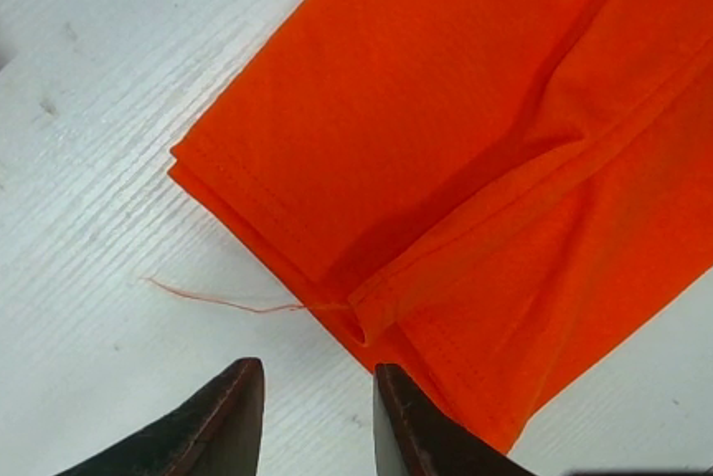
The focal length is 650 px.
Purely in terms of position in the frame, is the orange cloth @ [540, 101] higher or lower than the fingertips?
higher

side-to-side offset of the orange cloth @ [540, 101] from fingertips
right by 9 cm

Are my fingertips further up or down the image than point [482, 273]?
down

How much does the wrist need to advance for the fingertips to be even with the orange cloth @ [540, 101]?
15 cm

